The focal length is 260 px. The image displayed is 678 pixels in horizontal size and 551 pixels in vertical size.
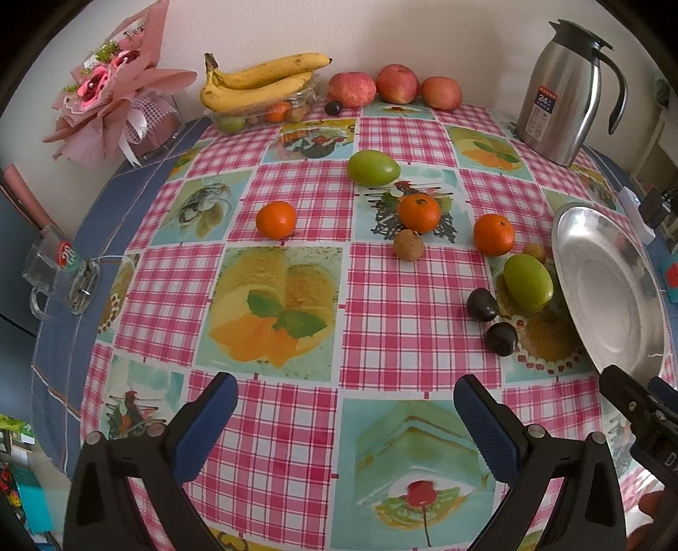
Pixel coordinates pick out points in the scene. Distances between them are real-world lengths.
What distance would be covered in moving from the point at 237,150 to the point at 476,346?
0.376 m

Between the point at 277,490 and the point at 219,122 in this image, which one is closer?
the point at 277,490

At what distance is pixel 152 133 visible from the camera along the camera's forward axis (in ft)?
1.052

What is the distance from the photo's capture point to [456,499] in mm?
125

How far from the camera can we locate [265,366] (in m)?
0.180

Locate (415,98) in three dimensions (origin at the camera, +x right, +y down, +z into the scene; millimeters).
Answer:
(127, -351, 344)

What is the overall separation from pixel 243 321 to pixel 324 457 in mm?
120

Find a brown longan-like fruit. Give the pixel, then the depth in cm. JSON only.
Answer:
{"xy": [407, 245], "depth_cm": 19.4}

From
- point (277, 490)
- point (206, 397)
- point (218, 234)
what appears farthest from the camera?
point (218, 234)

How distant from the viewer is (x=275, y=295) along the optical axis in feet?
0.675

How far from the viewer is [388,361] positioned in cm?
17.7

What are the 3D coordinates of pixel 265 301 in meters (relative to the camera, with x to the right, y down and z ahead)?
(-0.063, 0.003, 0.204)

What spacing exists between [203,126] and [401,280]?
0.502m

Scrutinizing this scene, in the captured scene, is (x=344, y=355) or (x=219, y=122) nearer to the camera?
(x=344, y=355)

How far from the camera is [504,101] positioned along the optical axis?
333mm

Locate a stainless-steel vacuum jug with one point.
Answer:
(566, 91)

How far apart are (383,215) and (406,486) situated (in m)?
0.226

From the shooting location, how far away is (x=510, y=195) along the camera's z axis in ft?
0.796

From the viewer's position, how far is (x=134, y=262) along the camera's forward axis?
0.780 feet
